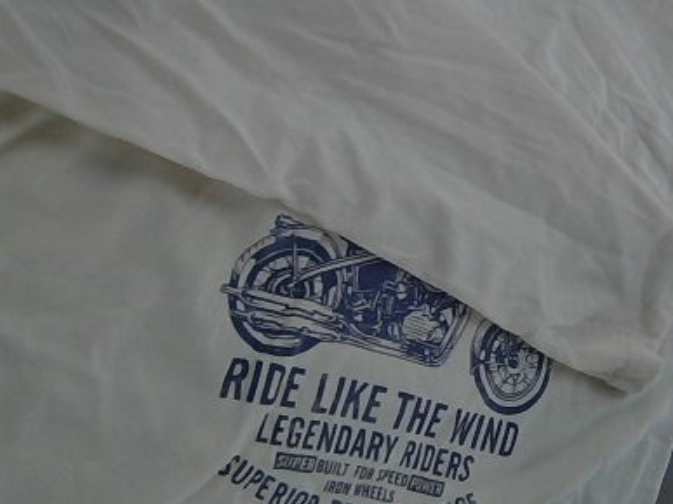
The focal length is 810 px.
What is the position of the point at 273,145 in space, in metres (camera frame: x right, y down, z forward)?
(-0.024, -0.042, 0.321)

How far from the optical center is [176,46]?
30.3 cm

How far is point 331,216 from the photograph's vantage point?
1.103ft

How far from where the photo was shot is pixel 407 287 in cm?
36.1

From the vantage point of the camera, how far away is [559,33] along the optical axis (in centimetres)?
38.5

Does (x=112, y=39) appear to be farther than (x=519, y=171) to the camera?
No

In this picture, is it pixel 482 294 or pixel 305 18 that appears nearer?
pixel 305 18

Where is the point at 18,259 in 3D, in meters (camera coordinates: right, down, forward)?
(-0.107, 0.003, 0.287)

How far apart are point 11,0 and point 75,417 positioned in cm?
14.4

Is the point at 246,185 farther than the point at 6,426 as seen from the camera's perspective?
Yes

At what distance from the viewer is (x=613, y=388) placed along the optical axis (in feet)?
1.381

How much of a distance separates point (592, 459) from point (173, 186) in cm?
25.9

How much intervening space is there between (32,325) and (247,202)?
0.292 feet

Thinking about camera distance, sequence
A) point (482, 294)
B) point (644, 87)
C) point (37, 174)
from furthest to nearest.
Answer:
point (644, 87)
point (482, 294)
point (37, 174)

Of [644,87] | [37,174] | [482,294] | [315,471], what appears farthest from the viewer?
[644,87]

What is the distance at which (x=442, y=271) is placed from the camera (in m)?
0.363

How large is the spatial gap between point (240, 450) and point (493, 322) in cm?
13.3

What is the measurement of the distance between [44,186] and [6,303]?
4.1cm

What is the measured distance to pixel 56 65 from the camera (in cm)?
28.4

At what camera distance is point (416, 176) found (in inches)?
13.91

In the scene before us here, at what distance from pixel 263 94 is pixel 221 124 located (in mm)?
21

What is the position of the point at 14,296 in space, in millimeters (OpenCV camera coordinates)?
(-108, 15, 287)

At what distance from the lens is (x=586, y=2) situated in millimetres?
392
